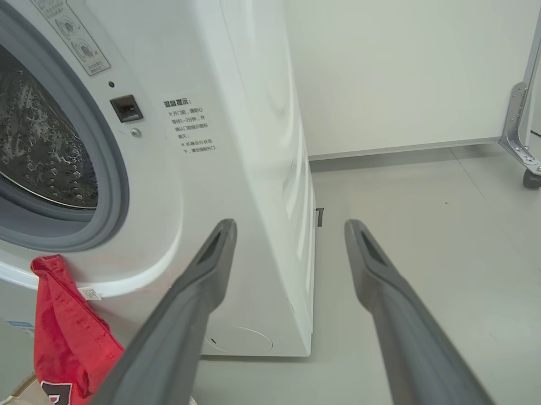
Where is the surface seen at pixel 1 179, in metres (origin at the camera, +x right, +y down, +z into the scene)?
(-0.388, -0.034, 0.394)

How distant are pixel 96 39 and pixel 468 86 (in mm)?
835

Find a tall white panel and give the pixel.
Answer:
[403, 72]

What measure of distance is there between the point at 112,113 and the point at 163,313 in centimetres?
22.7

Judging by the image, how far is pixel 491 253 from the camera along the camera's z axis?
1.781 feet

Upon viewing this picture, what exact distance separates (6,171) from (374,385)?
2.147 ft

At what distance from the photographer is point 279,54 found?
432 millimetres

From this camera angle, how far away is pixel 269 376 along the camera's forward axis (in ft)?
1.48

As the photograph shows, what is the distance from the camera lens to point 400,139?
32.06 inches

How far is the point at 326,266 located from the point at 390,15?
0.61 metres

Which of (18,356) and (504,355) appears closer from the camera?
(504,355)

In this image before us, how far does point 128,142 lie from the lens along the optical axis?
0.25 metres

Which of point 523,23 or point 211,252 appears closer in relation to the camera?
point 211,252

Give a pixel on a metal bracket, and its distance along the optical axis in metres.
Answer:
[514,123], 0.738 metres

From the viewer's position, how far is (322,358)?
454mm

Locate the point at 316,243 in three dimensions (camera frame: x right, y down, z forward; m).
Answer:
(0.111, 0.101, 0.683)

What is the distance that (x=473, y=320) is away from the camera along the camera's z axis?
1.457ft

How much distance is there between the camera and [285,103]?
460mm

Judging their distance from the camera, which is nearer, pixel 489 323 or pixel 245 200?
pixel 245 200
